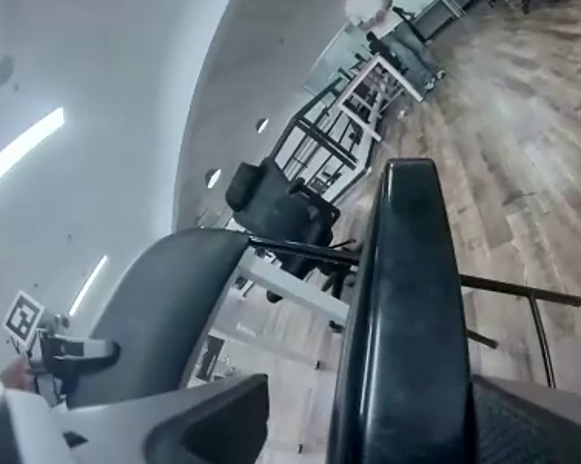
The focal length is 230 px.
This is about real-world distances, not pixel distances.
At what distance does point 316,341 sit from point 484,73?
2593 mm

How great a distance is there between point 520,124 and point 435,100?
4.881 ft

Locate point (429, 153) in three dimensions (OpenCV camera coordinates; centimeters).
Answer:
(98.2, -61.8, 149.5)

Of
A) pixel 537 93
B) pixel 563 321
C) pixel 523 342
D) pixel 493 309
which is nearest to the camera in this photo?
pixel 563 321

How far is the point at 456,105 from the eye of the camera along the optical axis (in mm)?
1508

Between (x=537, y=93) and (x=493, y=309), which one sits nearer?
(x=493, y=309)

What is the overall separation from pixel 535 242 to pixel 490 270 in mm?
185

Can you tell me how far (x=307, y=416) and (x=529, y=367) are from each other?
1.218 meters

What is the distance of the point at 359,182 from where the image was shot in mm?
2616

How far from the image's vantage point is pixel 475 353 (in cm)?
50.3

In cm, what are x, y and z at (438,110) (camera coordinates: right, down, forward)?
(127.8, -118.8, 177.5)

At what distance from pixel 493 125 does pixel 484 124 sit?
0.100 metres

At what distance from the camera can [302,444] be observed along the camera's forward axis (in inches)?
39.89

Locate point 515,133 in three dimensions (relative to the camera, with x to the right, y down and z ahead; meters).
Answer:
(1.065, -0.554, 0.789)

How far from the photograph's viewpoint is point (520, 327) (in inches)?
16.36

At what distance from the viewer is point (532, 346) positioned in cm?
35.5

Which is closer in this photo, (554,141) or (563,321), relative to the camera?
(563,321)

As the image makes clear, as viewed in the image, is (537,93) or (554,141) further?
(537,93)

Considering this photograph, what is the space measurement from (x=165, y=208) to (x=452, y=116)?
4919 millimetres

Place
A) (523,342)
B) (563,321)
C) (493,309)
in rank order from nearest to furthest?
(563,321), (523,342), (493,309)

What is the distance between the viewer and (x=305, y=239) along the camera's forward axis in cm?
153.3

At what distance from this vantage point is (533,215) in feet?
1.751

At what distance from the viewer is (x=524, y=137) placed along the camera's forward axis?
2.360 ft
